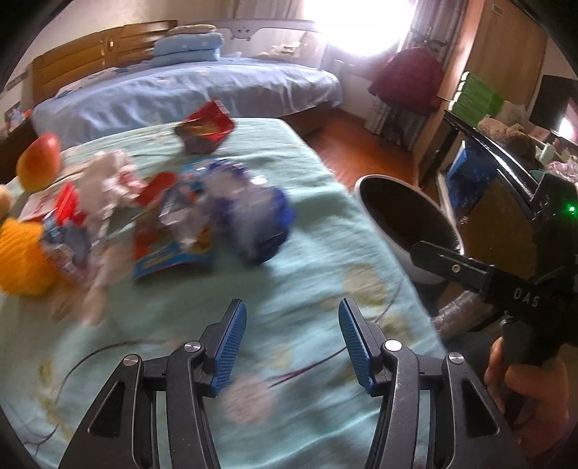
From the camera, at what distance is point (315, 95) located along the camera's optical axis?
3.599 ft

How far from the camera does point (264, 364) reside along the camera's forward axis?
0.120 metres

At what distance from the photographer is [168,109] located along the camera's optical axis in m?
0.406

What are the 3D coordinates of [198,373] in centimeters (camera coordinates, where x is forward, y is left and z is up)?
(6.6, 3.4, -4.6)

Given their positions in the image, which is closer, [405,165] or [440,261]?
[440,261]

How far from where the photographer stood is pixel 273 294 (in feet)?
0.498

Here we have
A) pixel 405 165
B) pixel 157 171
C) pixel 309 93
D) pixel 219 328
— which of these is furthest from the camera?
pixel 405 165

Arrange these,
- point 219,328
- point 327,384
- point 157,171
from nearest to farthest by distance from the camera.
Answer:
point 219,328 < point 327,384 < point 157,171

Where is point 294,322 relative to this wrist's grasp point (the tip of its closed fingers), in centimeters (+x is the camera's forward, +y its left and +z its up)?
(1.2, -0.1, -1.5)

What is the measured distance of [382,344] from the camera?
7.6 centimetres

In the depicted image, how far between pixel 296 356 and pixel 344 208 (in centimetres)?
15.3

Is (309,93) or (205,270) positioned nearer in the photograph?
(205,270)

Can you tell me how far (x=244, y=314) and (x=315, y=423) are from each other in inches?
3.15

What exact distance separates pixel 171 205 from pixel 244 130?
0.756 feet

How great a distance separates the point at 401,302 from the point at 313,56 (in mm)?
1934

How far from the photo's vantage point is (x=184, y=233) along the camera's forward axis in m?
0.147

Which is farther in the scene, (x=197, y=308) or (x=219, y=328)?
(x=197, y=308)

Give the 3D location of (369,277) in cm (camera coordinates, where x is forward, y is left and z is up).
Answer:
(17.5, -6.3, -2.5)

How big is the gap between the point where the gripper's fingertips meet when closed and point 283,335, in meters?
0.023

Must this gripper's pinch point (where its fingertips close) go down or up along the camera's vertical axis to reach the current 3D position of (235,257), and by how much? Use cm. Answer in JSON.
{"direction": "up", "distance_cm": 2.7}

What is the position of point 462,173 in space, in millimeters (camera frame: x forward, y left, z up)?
(688, -703, 306)

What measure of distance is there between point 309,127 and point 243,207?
1.444m

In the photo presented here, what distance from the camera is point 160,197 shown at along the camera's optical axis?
12.9 cm

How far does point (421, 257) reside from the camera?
139mm

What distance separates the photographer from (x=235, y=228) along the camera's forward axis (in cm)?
13.8

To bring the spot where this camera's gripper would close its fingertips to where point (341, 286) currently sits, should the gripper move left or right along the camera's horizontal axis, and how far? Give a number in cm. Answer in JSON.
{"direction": "right", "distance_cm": 3.8}
